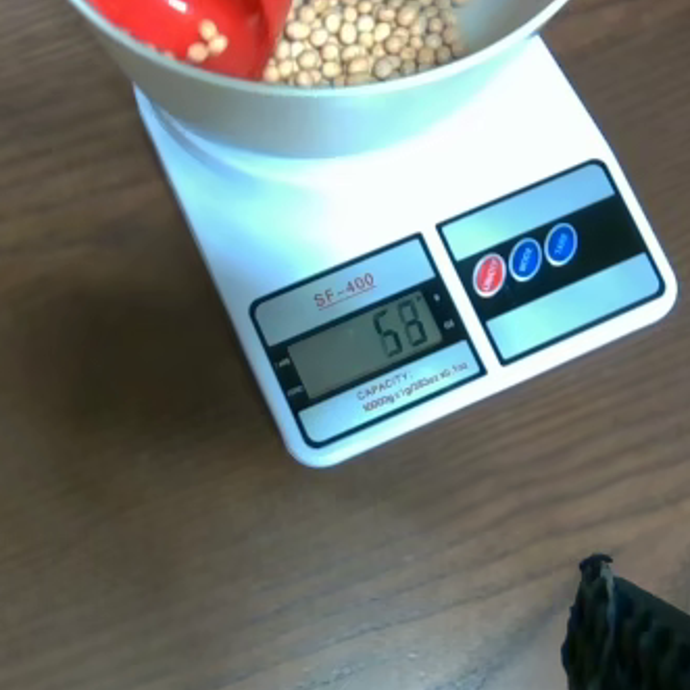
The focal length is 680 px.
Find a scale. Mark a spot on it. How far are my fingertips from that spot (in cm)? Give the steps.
Where the fingertips would meet: at (249, 614), depth ≈ 9.5 cm
Scale: at (430, 265), depth ≈ 23.8 cm
Ahead = object depth − fingertip depth = 23.8 − 9.5 = 14.3 cm
Right of the fingertips ≈ 6.2 cm
Down from the fingertips ≈ -7.2 cm
Distance = √(ahead² + right² + down²) = √(14.3² + 6.2² + (-7.2)²) = 17.2 cm
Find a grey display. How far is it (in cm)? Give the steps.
Location: (370, 342)
Opposite edges: (299, 373), (433, 315)
Span in the image = √((433 − 299)² + (373 − 315)²) = 146 px
True span ≈ 5.1 cm
Depth = focal length × true span / span in the image = 680 × 5.1 / 146 = 23.8 cm
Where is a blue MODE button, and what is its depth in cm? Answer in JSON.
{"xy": [559, 244], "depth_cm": 23.9}
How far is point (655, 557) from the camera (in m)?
0.232
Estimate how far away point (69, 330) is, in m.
0.257
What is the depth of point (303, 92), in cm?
16.4
